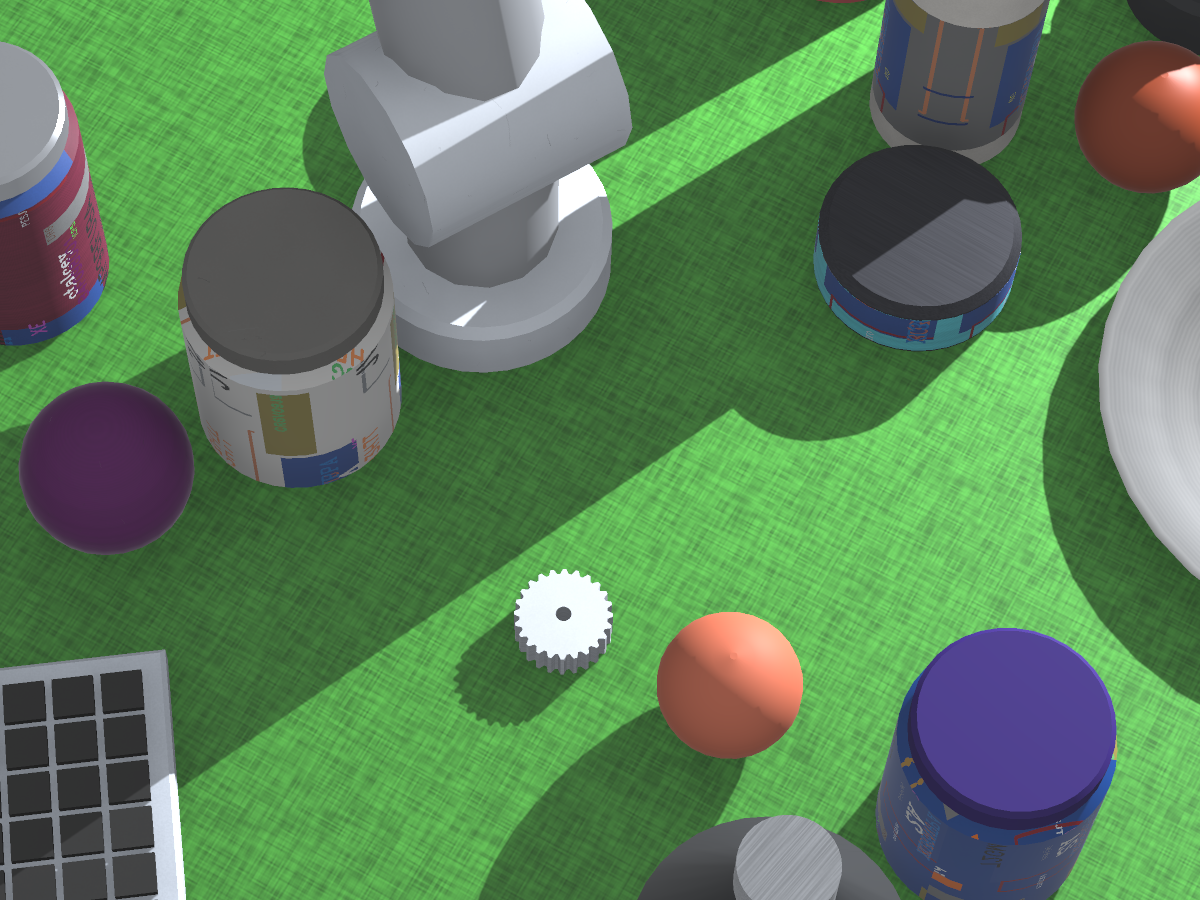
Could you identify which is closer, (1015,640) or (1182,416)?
(1015,640)

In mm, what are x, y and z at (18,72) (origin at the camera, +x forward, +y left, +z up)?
(1233, 227, 147)

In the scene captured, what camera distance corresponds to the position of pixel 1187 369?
4.314ft

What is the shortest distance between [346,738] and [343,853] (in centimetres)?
4.8

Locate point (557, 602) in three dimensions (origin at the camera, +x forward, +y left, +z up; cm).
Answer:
(125.4, 1.7, -6.0)

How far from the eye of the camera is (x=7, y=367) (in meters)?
1.315

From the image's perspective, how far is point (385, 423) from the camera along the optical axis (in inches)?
50.44

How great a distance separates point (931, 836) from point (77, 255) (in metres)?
0.419

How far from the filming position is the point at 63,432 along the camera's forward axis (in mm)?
1227

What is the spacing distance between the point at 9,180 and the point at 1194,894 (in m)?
0.532

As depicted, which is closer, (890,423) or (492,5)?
(492,5)

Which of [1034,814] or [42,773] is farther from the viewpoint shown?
[42,773]

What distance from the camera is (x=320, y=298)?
1.207m

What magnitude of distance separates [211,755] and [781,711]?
0.225 metres

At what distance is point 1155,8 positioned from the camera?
1.382 meters

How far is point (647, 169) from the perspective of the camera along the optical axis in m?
1.365

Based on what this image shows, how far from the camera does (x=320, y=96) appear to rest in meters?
1.379
